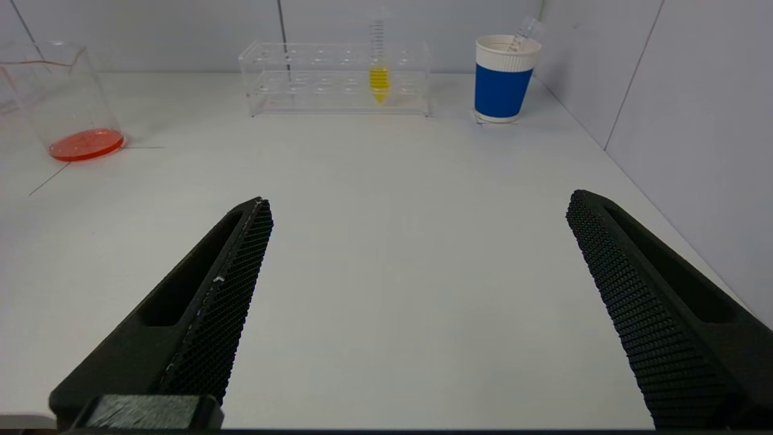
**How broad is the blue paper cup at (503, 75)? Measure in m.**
0.06

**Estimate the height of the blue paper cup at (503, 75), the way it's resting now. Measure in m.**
0.09

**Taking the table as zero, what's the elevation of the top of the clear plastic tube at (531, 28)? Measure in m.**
0.11

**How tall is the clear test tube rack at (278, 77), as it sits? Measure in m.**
0.05

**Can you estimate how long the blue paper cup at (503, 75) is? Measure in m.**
0.11

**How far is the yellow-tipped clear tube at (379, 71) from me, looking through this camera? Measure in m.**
0.49

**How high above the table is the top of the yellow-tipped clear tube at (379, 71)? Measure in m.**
0.07

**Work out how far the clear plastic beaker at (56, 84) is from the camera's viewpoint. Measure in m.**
0.38

